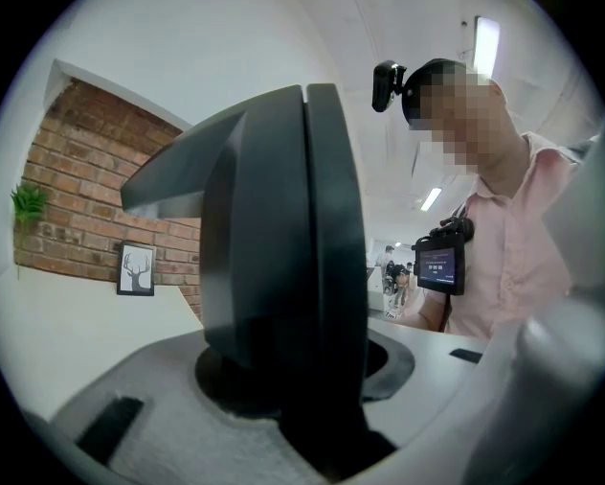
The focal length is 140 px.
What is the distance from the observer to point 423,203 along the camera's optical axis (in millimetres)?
2841

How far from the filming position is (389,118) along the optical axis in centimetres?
150.7

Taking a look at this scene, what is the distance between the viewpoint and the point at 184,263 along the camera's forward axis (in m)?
0.582

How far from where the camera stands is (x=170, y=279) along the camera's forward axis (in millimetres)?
530

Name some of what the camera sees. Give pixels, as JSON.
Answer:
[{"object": "telephone", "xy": [283, 238]}]

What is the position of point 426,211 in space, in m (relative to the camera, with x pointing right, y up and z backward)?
(3.186, 0.797, -3.001)

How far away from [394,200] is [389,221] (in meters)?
0.677

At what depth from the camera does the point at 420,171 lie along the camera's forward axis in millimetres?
1968

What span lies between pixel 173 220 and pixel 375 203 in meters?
4.248

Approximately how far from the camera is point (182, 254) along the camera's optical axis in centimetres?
57.0

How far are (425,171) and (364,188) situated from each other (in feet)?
4.695

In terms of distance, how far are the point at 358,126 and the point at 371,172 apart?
1179mm

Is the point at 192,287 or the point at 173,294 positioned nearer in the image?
the point at 173,294

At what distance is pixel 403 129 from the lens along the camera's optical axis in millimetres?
1565

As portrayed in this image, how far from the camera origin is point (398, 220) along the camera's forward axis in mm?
3559

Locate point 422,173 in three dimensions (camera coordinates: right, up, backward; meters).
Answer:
(2.143, 1.238, -1.987)
